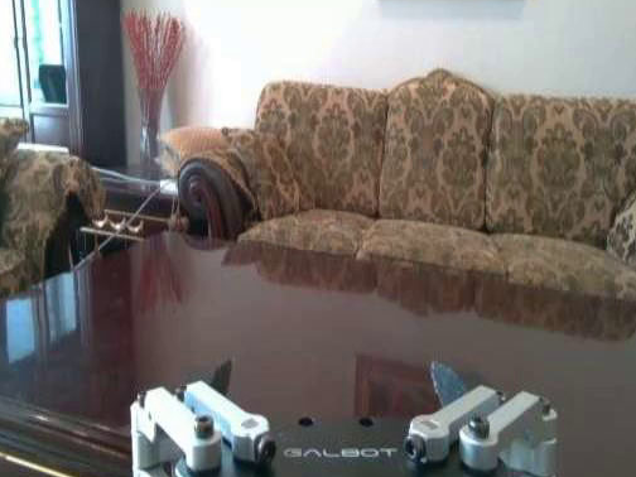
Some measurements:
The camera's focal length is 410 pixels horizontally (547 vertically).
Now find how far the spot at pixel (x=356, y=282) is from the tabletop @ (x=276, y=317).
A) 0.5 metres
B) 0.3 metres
B
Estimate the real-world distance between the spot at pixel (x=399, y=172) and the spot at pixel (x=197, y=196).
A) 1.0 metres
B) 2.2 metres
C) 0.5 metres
A
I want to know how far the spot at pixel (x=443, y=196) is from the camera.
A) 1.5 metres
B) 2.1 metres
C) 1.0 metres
B
